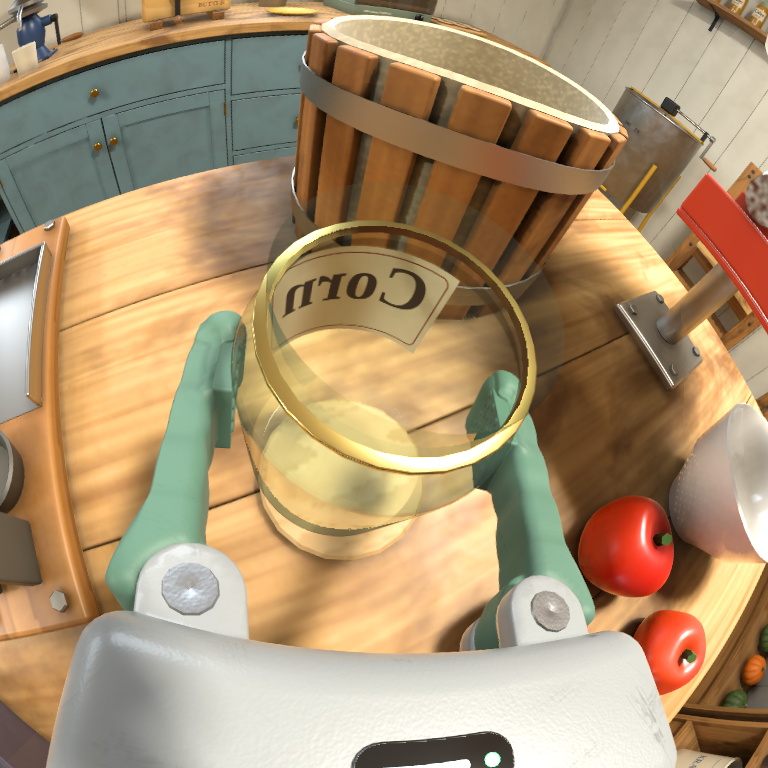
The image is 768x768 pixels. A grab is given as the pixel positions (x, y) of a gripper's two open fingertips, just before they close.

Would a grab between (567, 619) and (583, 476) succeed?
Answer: No

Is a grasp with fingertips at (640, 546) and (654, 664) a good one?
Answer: No

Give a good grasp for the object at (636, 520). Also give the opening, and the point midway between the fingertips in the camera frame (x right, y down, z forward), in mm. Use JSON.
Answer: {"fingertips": [[614, 481], [627, 614]], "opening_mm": 86, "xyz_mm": [145, 99, 185]}

